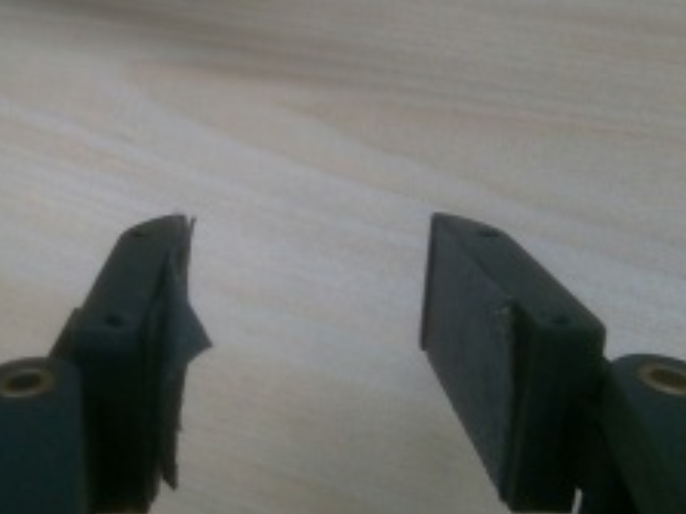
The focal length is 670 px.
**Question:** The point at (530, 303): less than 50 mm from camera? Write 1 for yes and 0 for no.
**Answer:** 0

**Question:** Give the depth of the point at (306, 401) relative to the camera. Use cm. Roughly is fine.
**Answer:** About 15 cm.

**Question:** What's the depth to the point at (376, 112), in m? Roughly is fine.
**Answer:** About 0.17 m.

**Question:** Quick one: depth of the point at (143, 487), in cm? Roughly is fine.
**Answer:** About 7 cm.

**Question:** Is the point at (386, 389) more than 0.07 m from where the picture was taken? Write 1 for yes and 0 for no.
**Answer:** 1

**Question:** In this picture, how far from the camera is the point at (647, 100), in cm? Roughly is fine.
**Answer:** About 17 cm.

